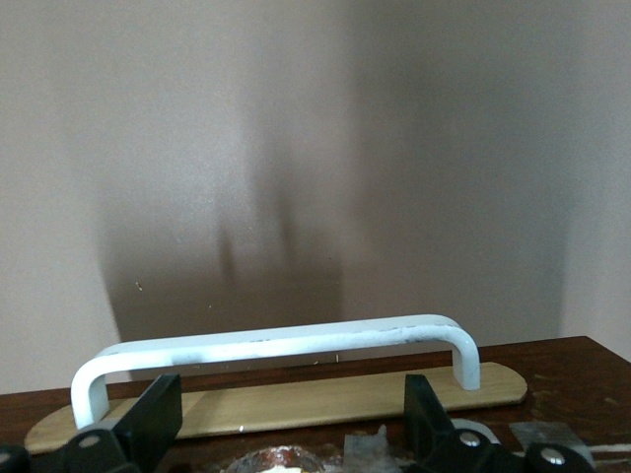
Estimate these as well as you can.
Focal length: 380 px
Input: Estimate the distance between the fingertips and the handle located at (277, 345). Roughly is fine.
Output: 1 in
